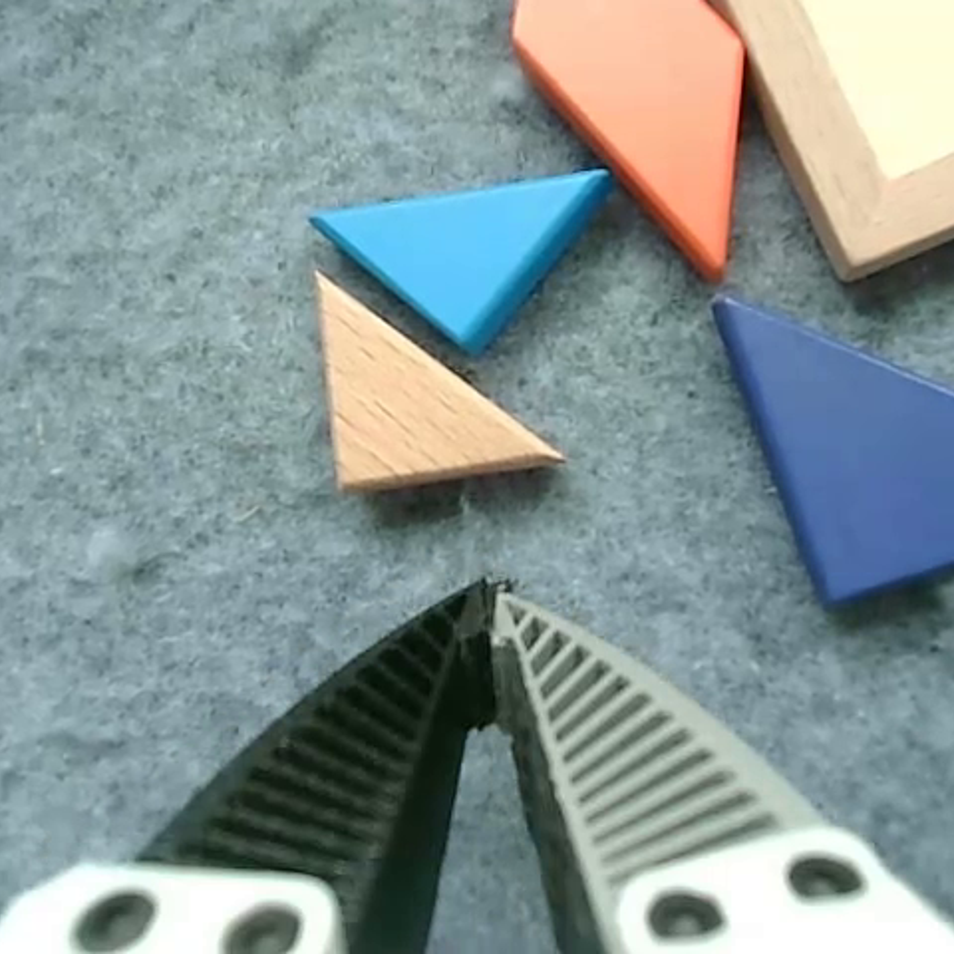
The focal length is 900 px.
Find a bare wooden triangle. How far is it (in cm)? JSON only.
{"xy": [406, 398], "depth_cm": 13.4}
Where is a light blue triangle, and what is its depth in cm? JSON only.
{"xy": [468, 245], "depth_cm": 13.5}
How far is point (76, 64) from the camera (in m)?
0.16
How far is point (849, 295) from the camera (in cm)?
13.5
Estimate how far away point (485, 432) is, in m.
0.13
